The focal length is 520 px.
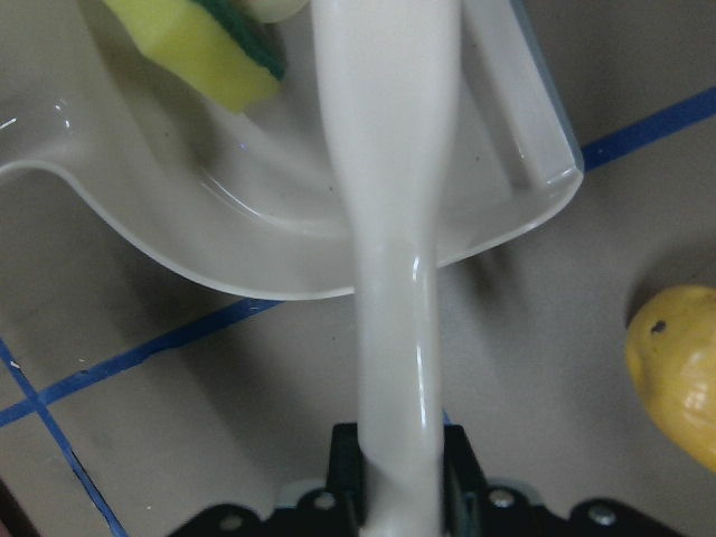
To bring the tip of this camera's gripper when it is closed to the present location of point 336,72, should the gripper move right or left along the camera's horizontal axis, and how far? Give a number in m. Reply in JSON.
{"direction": "left", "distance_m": 0.018}

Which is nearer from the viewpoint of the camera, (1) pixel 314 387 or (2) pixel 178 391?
(1) pixel 314 387

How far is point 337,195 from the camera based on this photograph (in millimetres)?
237

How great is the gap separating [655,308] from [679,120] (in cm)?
7.3

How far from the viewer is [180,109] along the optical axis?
24.3 centimetres

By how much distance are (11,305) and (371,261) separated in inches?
10.99

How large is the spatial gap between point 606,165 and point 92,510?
0.38 meters

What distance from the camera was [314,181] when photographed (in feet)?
0.78

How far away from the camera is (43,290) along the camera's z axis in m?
0.30

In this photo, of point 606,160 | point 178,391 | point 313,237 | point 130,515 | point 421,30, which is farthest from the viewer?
point 130,515

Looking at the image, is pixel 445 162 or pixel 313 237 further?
pixel 313 237

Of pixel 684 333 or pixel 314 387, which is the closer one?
pixel 684 333

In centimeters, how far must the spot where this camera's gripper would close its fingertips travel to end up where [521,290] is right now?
10.6

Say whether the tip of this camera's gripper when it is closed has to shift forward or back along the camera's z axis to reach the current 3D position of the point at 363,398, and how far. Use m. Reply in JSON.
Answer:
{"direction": "back", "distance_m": 0.026}

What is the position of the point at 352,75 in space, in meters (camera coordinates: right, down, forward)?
(-0.003, -0.048, 0.130)

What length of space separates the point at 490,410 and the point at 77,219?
241 mm

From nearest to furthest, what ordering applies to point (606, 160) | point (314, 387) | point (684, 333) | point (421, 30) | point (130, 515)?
point (421, 30)
point (684, 333)
point (606, 160)
point (314, 387)
point (130, 515)

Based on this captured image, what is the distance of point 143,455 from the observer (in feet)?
1.04

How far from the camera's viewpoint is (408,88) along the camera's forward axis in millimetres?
131

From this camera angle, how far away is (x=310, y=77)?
22.3 centimetres

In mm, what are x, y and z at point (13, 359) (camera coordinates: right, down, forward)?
(-220, 60, 323)

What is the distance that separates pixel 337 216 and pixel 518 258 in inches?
3.30

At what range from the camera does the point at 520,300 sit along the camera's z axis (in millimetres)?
234

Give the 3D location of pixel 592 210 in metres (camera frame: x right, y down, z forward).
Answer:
(0.095, -0.023, 0.215)

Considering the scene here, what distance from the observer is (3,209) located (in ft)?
0.94

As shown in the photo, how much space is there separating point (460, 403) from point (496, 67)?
6.15 inches

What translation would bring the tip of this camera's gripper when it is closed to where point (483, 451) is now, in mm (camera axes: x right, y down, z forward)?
(50, 35, 103)
